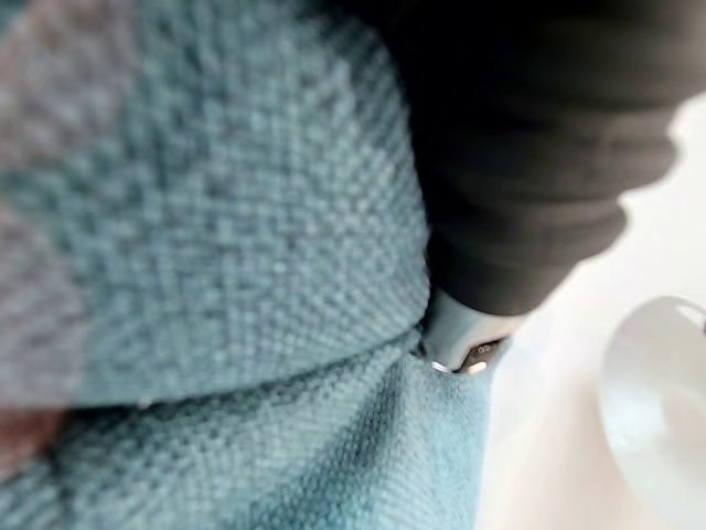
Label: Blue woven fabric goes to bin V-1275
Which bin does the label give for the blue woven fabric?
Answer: Bin V-1275
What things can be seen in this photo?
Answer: There is a blue woven fabric, a dark ribbed object with a silvery end, and a shiny white object on a pale background.
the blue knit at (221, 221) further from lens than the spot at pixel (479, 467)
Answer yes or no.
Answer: No.
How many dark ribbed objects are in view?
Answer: There is one dark ribbed object.
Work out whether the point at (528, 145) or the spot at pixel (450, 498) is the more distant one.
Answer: spot at pixel (450, 498)
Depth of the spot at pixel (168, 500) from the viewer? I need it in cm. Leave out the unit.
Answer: 5.4
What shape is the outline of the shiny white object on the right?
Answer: Rounded, like an oval
